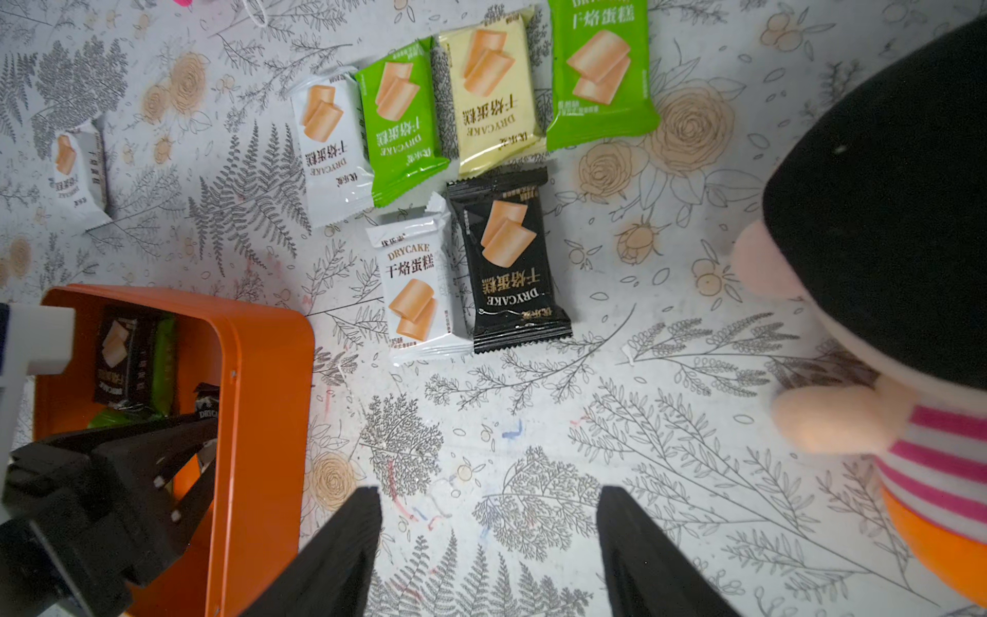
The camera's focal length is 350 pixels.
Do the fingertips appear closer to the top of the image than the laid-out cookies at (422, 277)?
no
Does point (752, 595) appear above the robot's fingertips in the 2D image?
no
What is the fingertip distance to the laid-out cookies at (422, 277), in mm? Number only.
127
